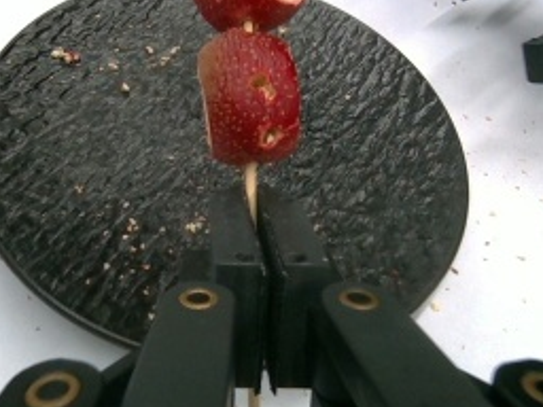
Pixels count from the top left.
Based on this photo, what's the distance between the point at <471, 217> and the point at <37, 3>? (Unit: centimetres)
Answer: 25 centimetres
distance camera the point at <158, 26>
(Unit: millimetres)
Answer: 229 millimetres
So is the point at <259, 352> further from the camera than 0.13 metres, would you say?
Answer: nope
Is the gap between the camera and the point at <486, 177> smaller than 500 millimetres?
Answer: yep
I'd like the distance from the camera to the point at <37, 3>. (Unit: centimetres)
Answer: 24 centimetres
